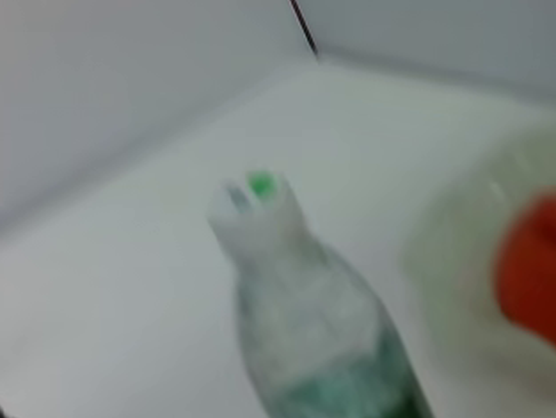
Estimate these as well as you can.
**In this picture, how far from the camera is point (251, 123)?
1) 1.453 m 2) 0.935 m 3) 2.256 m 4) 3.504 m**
2

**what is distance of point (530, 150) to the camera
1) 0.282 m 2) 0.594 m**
2

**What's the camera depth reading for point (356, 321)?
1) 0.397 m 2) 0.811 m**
1

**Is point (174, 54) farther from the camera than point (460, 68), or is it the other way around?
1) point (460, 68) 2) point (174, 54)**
2

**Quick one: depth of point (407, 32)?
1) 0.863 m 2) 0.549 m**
1

